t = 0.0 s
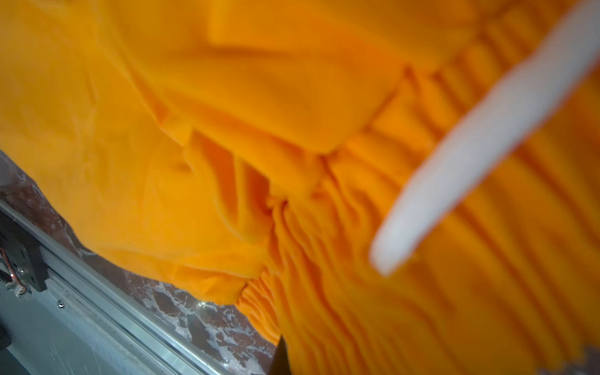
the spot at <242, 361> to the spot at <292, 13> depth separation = 0.095 m
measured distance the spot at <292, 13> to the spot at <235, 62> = 0.019 m
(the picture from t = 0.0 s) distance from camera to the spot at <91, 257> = 0.201 m
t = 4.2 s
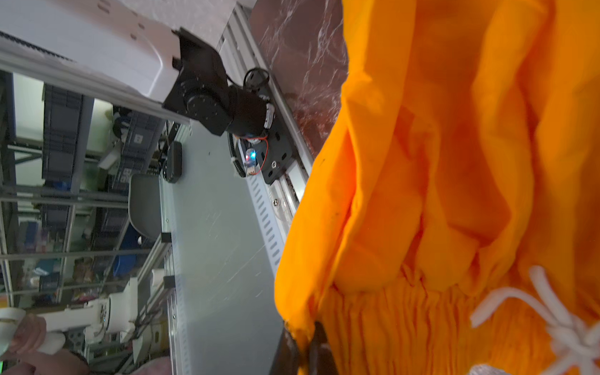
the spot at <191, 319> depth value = 0.508 m
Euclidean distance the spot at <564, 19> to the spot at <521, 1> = 0.023 m
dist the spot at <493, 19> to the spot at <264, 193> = 0.298 m
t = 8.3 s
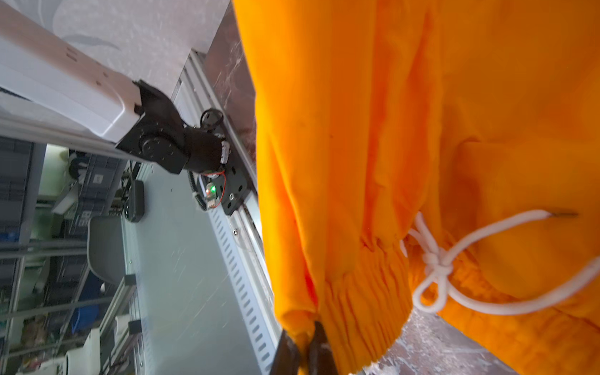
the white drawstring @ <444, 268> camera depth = 0.159 m
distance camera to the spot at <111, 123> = 0.270 m
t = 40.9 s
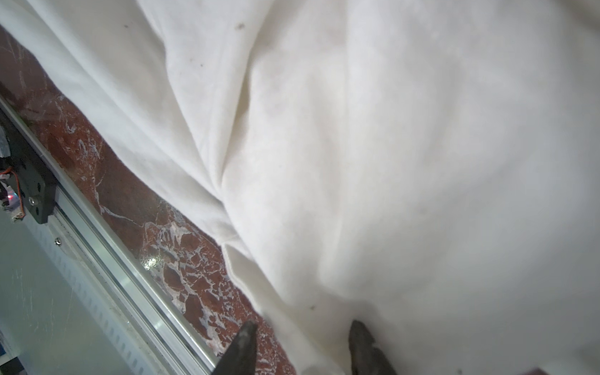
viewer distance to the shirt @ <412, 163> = 0.065 m
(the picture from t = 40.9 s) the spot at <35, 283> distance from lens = 0.356 m
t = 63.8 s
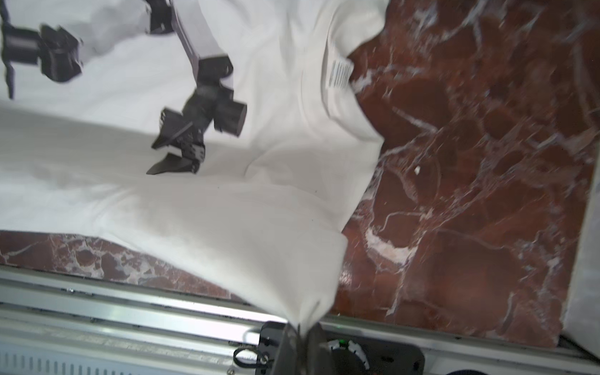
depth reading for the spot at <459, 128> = 0.278 m
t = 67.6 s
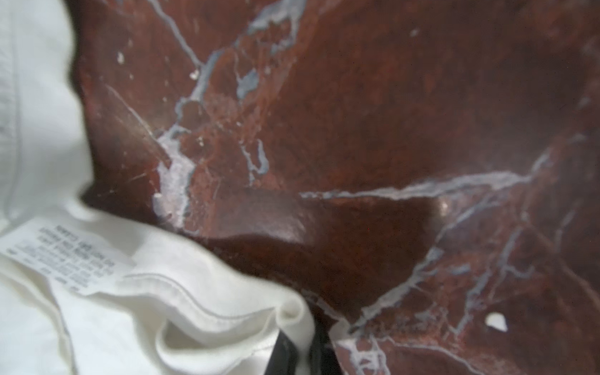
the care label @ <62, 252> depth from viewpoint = 0.074 m
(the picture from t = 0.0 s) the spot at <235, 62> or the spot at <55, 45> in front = the spot at <235, 62>
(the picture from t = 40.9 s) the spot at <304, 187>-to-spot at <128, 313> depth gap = 0.177 m
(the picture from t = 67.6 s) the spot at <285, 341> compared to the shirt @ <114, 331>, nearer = the spot at <285, 341>
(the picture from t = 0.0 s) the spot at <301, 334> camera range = 0.072 m
